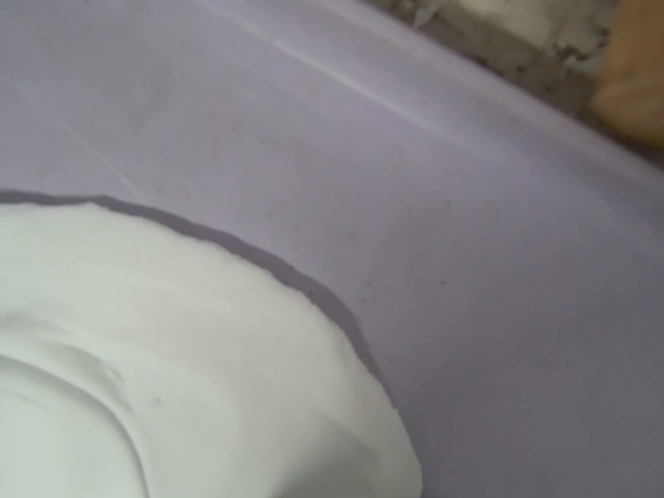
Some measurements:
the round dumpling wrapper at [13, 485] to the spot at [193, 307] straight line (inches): 2.4
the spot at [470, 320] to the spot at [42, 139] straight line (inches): 3.6
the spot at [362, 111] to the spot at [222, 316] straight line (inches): 1.8
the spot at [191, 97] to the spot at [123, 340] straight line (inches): 1.9
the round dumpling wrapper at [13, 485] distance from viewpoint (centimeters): 9.8
